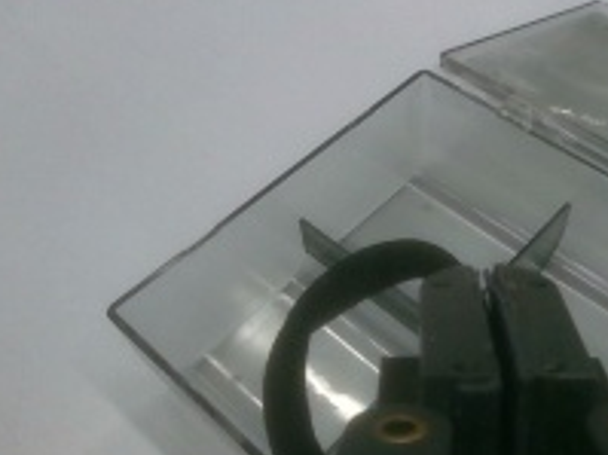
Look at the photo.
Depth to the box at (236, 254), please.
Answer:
7.7 inches
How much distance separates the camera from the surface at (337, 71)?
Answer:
11.6 inches
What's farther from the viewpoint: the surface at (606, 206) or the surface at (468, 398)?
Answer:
the surface at (606, 206)
